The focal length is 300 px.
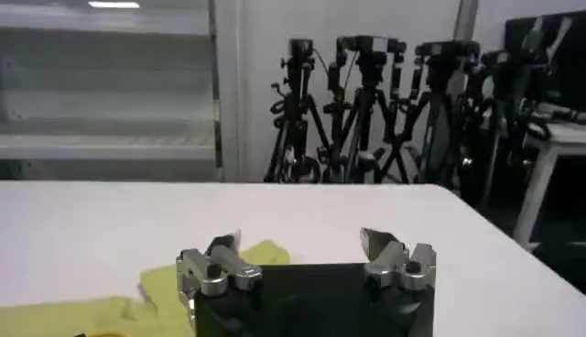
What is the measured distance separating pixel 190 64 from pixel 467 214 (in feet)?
3.720

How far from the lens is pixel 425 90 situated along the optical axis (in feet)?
4.233

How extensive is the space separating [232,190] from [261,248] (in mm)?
180

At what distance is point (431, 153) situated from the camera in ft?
3.768

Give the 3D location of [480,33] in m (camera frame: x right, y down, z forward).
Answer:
(0.921, -0.706, 1.505)

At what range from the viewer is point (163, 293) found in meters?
0.292

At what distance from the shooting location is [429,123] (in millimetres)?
1143

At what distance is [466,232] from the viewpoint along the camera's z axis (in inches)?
16.52

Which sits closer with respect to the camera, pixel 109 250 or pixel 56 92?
pixel 109 250

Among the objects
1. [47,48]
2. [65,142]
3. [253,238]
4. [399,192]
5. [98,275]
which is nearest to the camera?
[98,275]

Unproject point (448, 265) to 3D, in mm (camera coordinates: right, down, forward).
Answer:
(177, 106, 351)

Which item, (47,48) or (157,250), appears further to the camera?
(47,48)

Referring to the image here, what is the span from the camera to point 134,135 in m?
1.080

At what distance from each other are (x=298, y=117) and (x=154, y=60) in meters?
0.669

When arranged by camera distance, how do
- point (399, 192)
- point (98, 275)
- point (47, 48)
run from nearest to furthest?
point (98, 275) → point (399, 192) → point (47, 48)

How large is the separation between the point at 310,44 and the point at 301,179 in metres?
0.432

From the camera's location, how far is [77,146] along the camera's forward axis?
92.7 cm

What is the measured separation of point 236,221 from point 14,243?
0.268 metres

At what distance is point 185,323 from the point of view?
0.264m

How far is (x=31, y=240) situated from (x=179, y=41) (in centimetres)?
101.9

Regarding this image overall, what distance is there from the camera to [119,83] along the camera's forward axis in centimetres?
121.5

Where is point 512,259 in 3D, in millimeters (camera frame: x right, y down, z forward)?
(261, 103, 364)

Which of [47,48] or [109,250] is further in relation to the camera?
[47,48]
